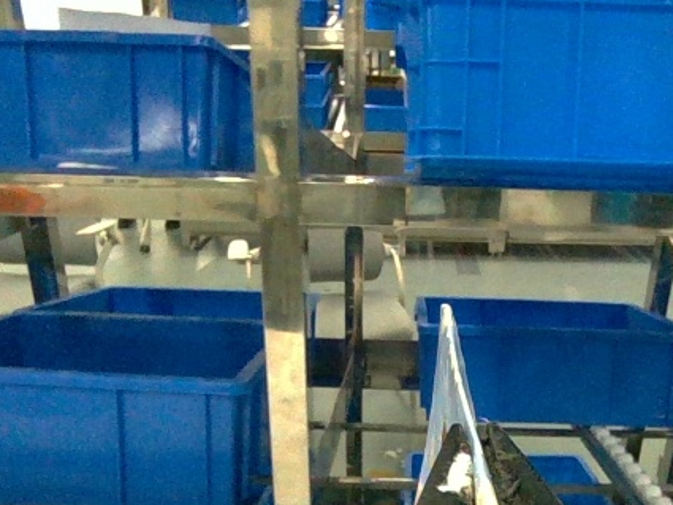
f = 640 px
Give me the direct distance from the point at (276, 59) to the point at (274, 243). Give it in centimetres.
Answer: Around 15.1 cm
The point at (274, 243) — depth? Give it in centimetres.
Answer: Around 57.2 cm
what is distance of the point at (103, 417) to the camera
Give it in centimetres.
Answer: Around 71.4 cm
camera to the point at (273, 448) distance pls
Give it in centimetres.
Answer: Around 62.0 cm
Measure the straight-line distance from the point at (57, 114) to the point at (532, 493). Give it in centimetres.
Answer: Around 91.4 cm
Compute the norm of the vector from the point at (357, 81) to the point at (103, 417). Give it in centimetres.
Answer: Around 74.3 cm
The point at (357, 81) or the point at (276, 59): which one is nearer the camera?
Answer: The point at (276, 59)
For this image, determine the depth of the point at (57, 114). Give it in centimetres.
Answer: Around 88.1 cm
